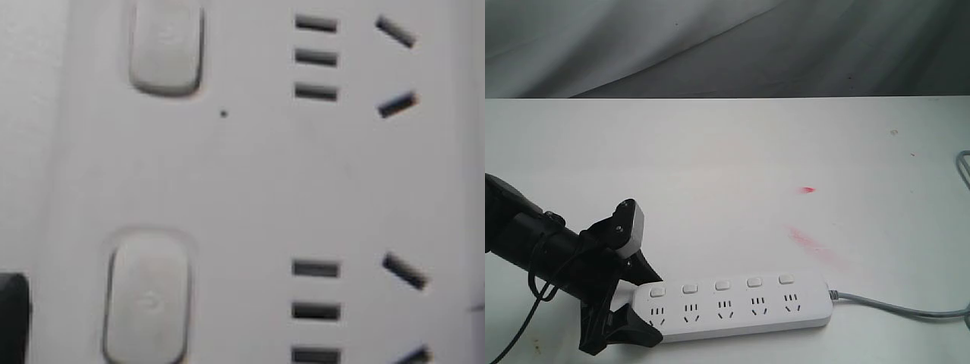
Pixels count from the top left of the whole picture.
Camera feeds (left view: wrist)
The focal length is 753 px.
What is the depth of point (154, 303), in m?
0.108
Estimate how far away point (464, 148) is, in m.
0.126
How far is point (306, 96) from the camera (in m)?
0.123
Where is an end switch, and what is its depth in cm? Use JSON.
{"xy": [148, 301], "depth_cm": 10.8}
